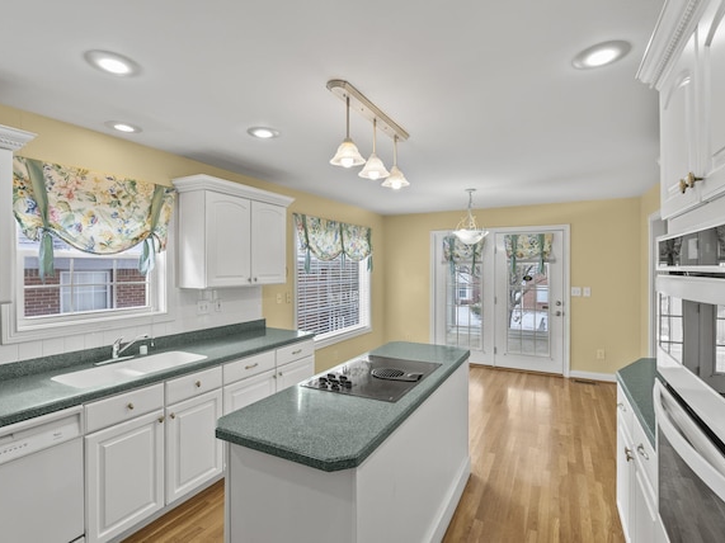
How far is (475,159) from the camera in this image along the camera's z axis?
308 cm

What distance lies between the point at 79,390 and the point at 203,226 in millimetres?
1369

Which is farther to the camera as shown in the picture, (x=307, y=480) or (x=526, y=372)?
(x=526, y=372)

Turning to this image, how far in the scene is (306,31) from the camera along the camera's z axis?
1.47 meters

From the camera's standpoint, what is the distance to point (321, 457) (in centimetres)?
122

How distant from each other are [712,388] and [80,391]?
7.95ft

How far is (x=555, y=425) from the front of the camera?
357 cm

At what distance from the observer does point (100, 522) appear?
1.97 metres

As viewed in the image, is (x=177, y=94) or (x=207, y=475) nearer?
(x=177, y=94)

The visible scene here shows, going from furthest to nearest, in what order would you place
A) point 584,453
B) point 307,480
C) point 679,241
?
point 584,453 → point 307,480 → point 679,241

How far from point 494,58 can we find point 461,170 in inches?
71.6

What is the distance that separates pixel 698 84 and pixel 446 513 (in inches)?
88.1

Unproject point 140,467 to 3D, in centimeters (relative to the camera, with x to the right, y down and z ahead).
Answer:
(-122, 108, 214)

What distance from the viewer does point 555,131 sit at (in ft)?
8.09

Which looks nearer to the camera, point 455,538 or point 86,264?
point 455,538

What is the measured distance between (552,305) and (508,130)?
3447 millimetres

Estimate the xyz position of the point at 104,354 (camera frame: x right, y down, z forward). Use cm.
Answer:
(-168, 54, 255)

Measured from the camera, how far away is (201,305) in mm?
3195

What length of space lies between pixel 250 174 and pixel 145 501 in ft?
8.67

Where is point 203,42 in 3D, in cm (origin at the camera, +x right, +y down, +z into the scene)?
(-63, -91, 155)

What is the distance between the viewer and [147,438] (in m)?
2.18

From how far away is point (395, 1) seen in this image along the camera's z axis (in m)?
1.30

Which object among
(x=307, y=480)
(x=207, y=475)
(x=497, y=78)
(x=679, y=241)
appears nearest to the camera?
(x=679, y=241)
